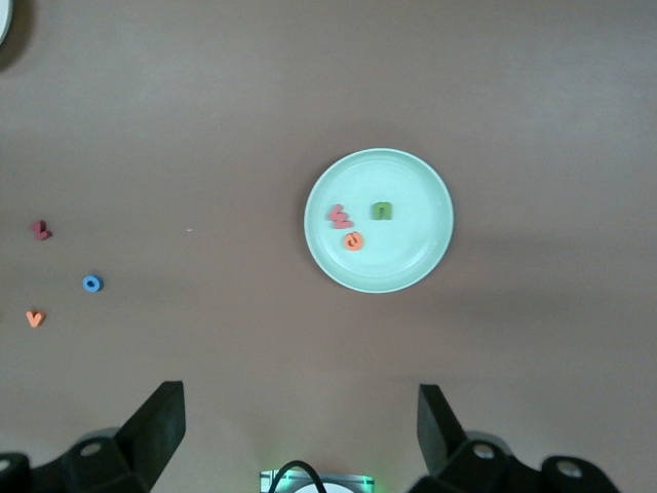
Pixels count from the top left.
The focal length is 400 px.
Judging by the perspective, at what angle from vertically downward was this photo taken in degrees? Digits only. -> 16
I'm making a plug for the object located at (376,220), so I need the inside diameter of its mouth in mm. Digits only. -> 188
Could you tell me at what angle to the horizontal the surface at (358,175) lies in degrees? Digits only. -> 8
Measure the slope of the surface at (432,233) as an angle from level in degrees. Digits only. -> 32
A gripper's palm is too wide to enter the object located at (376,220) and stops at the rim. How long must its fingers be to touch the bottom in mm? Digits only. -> 21
